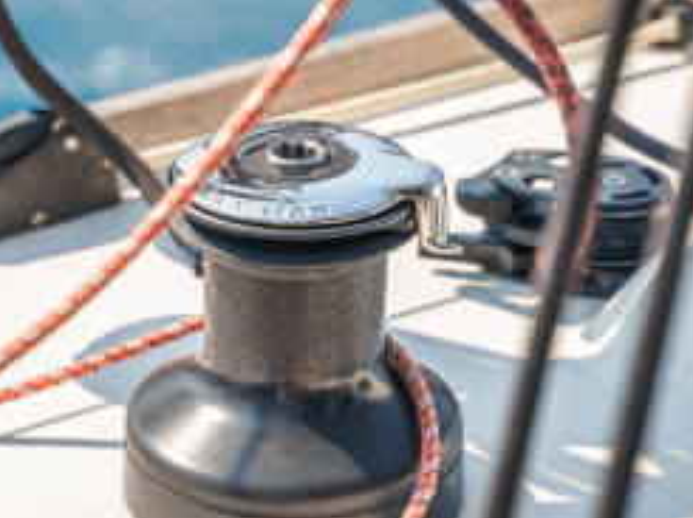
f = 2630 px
The winch base appears at a camera distance of 4.1 ft.
